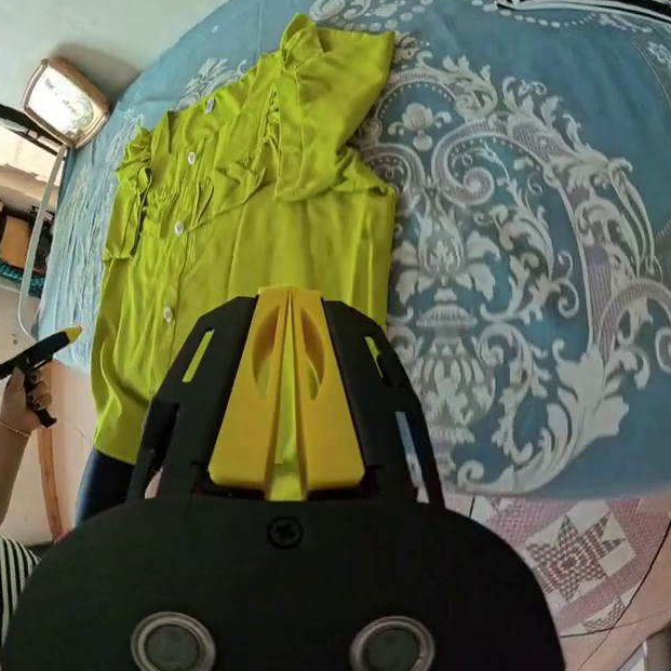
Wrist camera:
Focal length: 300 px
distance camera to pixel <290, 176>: 352 mm
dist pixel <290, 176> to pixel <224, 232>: 154 mm
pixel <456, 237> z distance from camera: 289 mm
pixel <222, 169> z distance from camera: 453 mm
